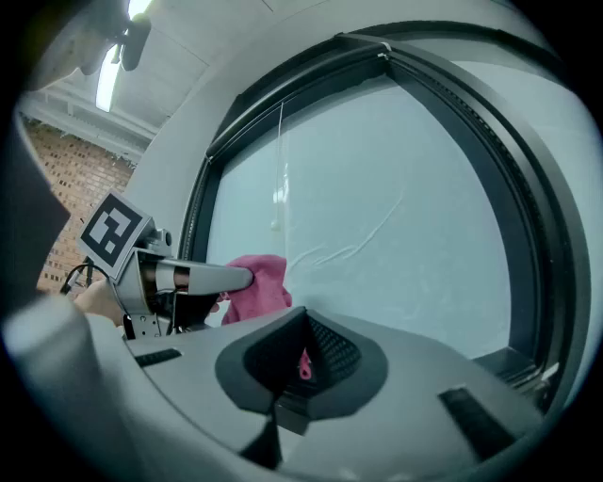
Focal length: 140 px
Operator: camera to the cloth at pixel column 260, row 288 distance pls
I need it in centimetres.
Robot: 16.8 centimetres
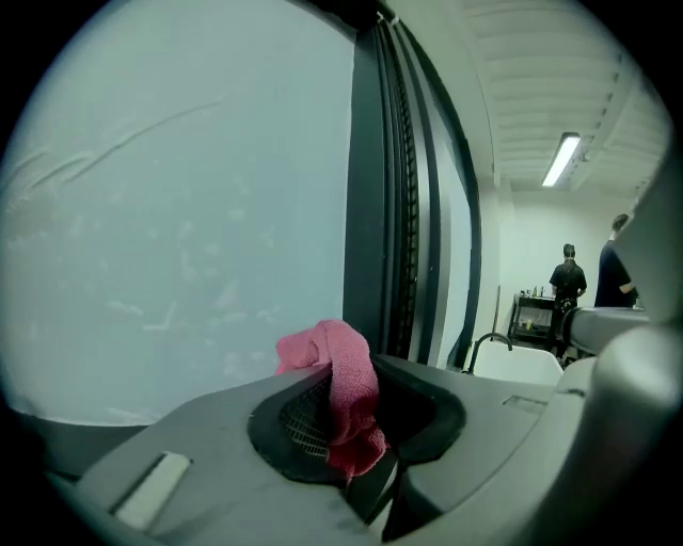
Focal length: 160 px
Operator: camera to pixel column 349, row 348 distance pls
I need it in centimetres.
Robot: 9.9 centimetres
